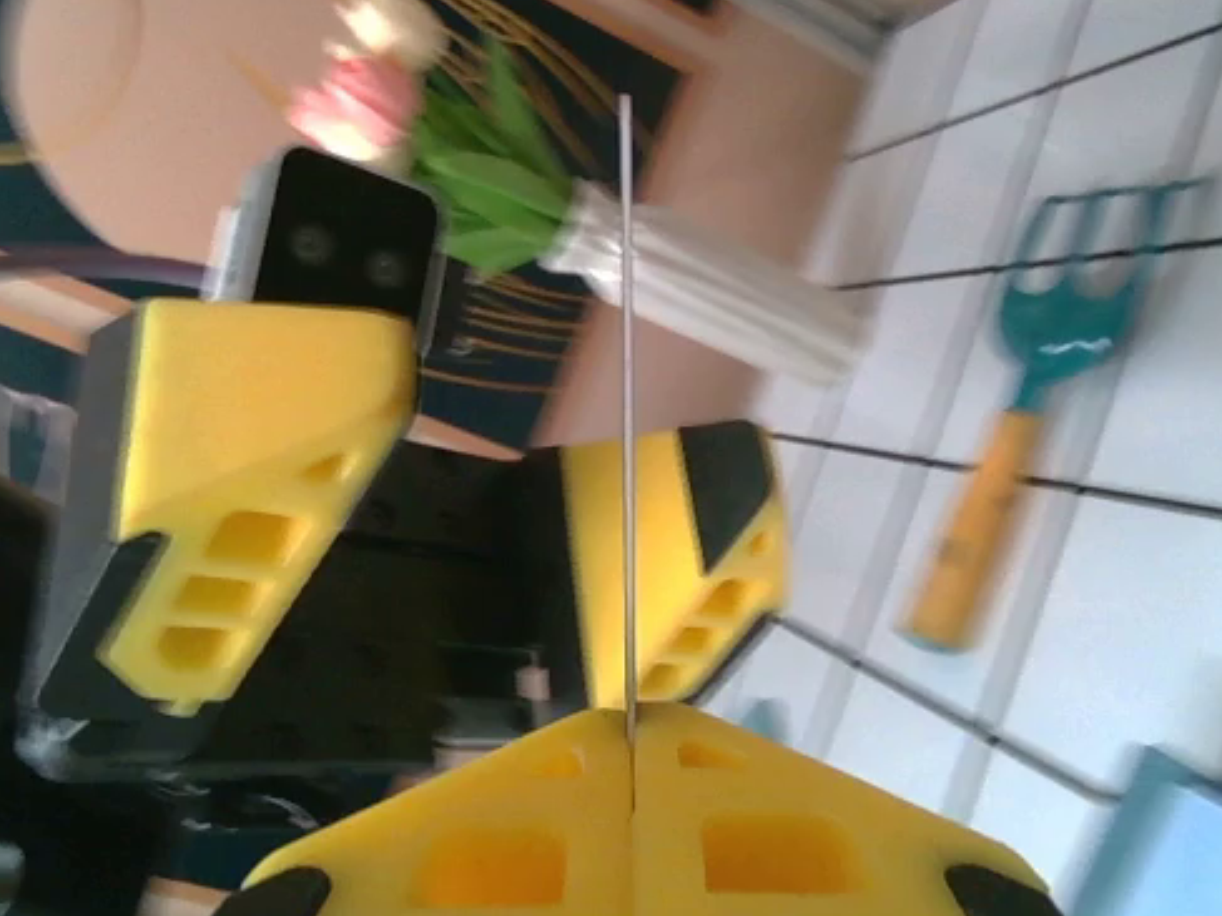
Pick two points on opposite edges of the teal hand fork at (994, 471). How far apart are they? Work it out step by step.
Physical size ≈ 20.8 cm
Edges: (921, 640), (1116, 189)
Size in the image = √((1116 − 921)² + (640 − 189)²) = 491 px
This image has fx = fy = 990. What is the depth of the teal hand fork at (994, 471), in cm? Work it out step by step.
Depth = focal length × physical size / size in the image = 990 × 20.8 / 491 = 41.9 cm
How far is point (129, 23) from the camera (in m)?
0.632
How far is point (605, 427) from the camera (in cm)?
71.5
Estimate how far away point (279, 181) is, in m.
0.206
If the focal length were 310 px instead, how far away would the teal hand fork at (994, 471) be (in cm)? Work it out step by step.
Depth = focal length × physical size / size in the image = 310 × 20.8 / 491 = 13.1 cm
